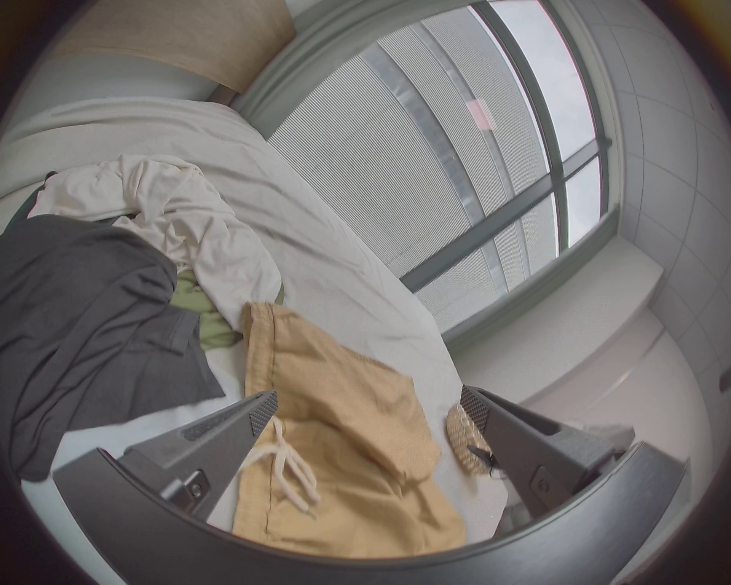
Which is closer: the point at (330, 440), the point at (520, 307)? Return JSON.
=> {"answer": "point at (330, 440)"}
How far back from the lens is the point at (345, 277) in cm? Return JSON.
=> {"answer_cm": 57.8}
Give me the range from the camera to the point at (426, 403). Answer in cm. Return JSON.
=> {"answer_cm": 51.8}
Work out how far the point at (210, 152) is from the point at (426, 403). Answer in cm. Return JSON.
=> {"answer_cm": 87.8}
By how much does the camera's distance to the point at (313, 217) exceed its distance to the point at (210, 152) in cm? Return JSON.
=> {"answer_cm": 33.8}
Determine whether the point at (387, 175) is located at a distance greater than 50 cm from the camera. Return JSON.
=> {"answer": true}
How far are the point at (520, 307) and the point at (313, 217) from each other in cm? Return JSON.
=> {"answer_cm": 201.3}
